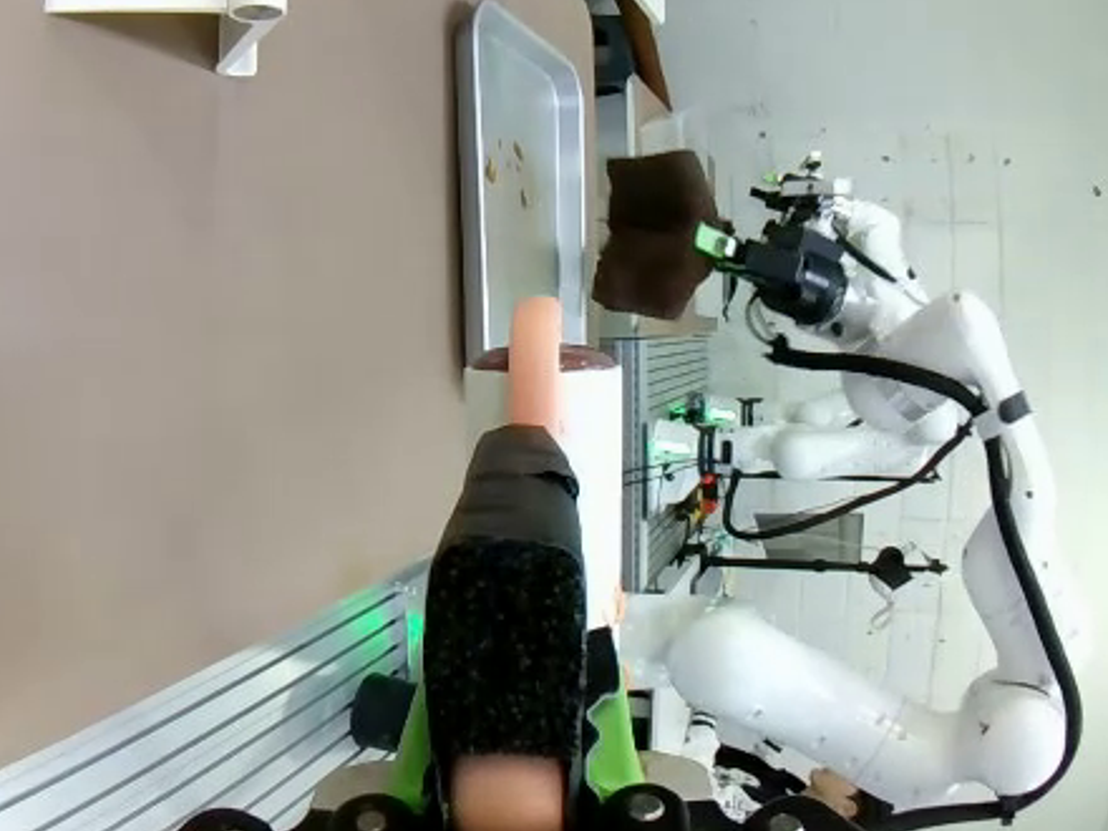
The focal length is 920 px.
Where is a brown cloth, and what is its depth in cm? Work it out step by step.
Location: (648, 273)
Endpoints: (651, 315), (670, 152)
Size in pixels = sqrt((670 - 651)^2 + (315 - 152)^2) = 164 px
Physical size: about 15.4 cm
Depth = focal length * physical size / size in pixels = 920 * 15.4 / 164 = 86.4 cm
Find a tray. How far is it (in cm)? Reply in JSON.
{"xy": [525, 177], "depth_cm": 89.9}
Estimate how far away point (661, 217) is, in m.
0.823
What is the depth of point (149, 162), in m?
0.434
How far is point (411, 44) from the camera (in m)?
0.677
